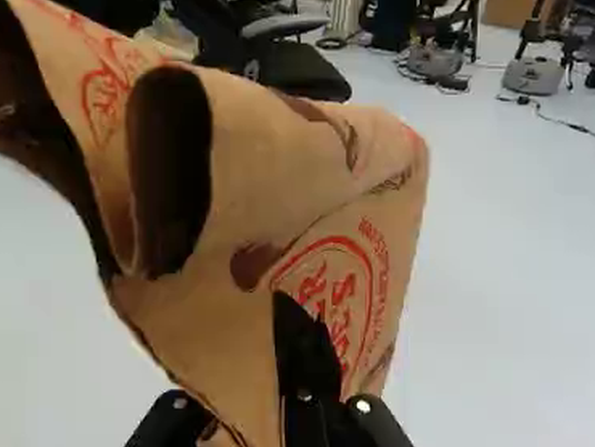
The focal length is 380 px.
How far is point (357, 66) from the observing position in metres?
3.202

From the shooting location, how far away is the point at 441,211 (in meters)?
1.685

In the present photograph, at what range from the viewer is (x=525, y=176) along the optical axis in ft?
6.349

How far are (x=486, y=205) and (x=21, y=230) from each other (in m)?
1.976

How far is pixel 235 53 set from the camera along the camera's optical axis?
1.072m

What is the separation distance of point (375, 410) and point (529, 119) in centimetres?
281.3

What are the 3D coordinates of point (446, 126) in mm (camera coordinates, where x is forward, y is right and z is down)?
(2355, 863, -562)

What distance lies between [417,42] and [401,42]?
19.4 centimetres

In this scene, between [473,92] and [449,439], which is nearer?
[449,439]

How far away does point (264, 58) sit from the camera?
1.151m

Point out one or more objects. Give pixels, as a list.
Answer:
- bag (295, 190)

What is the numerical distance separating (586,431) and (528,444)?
0.167m

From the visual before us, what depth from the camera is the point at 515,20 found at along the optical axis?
13.115 ft

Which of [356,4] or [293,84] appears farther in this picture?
[356,4]

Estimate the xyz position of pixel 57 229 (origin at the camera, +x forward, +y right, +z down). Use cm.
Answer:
(150.8, -100.0, 2.7)

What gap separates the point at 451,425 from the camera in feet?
3.181

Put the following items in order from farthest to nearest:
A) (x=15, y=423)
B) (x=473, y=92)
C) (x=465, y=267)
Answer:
(x=473, y=92), (x=465, y=267), (x=15, y=423)

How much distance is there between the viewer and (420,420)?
0.974 meters
